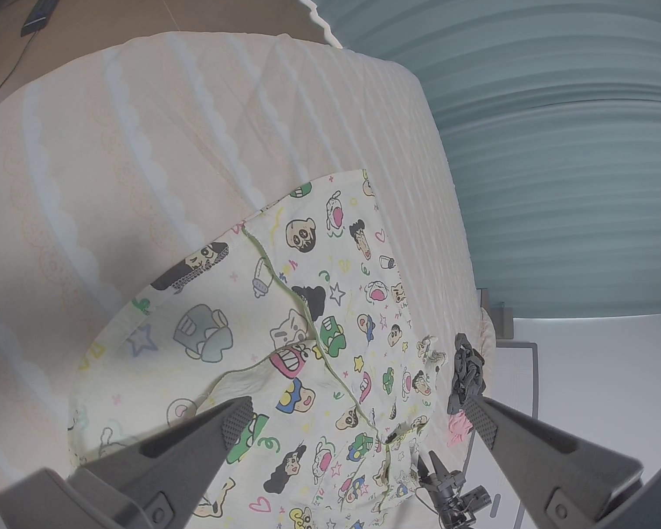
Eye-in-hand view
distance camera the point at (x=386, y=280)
38.4 centimeters.
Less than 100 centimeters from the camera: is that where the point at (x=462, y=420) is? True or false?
true
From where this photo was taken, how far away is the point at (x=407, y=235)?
About 47.6 centimeters.
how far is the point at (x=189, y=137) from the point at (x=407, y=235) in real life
Roughly 42.5 centimeters.
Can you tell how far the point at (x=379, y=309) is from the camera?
The depth is 35.6 centimeters.
